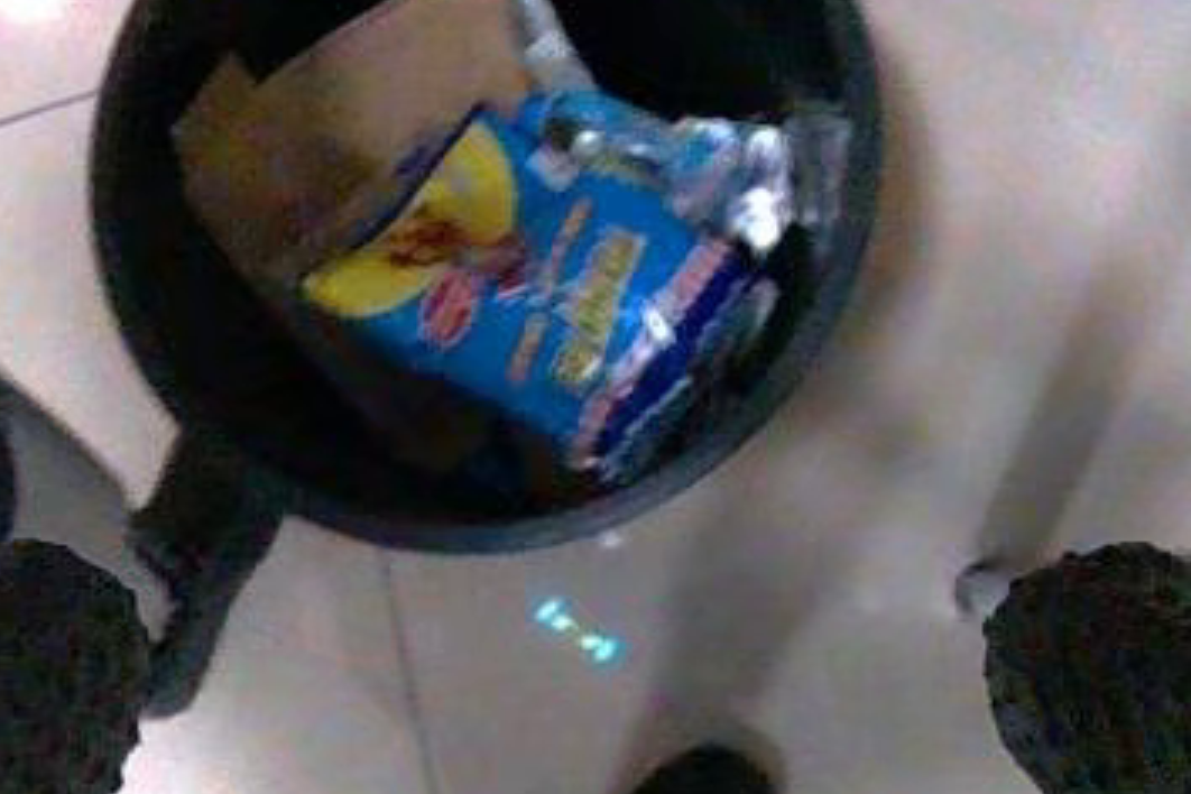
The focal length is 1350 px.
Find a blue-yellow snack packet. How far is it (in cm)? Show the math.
Pixel: (539, 284)
Endpoints: (402, 200), (695, 378)
Apparent size = √((695 - 402)² + (378 - 200)²) = 343 px
Real size ≈ 13.7 cm
Distance = focal length · real size / apparent size = 1350 · 13.7 / 343 = 53.9 cm
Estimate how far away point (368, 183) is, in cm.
56.3
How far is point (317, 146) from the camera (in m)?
0.554
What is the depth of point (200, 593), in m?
0.478
